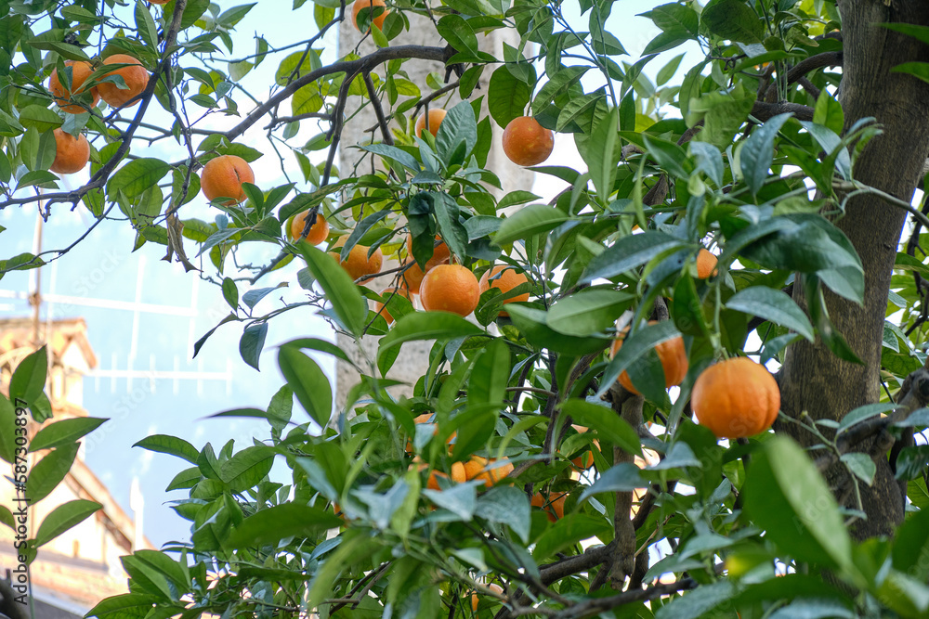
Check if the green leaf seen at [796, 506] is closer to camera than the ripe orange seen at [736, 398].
yes
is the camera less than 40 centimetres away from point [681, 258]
no
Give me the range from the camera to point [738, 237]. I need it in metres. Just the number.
0.788
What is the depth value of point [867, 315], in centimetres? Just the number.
102.0
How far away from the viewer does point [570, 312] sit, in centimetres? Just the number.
80.3
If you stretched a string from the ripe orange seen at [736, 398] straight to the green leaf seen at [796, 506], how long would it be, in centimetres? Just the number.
19.5
